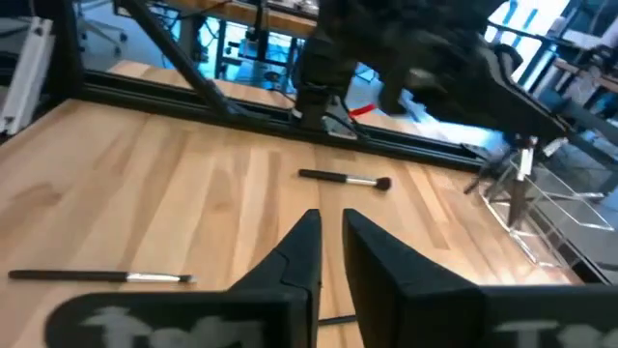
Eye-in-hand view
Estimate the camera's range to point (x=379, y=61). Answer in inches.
Approximately 10.8 inches
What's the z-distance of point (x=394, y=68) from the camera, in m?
Approximately 0.209 meters
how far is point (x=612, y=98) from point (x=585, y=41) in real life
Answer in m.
Approximately 0.668 meters
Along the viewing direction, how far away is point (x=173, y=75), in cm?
Approximately 59.1 centimeters
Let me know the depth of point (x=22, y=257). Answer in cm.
Approximately 25.4 centimeters
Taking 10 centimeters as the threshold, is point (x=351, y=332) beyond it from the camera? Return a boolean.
True
